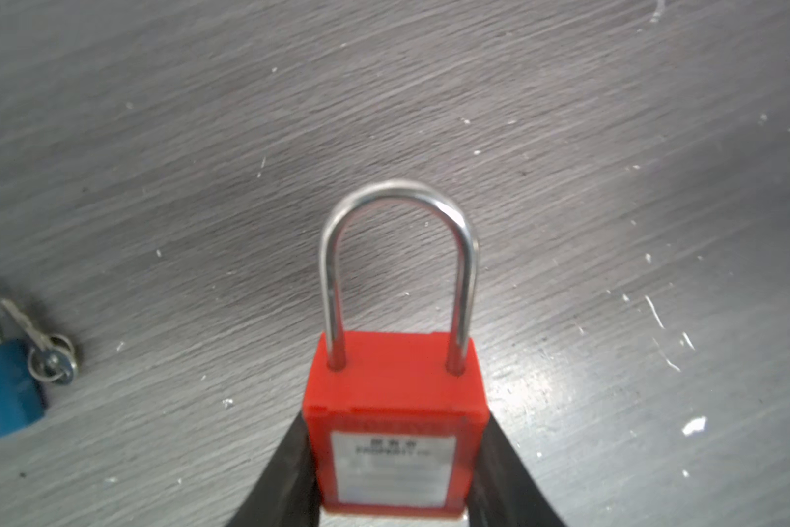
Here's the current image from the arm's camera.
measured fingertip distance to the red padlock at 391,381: 2.9 centimeters
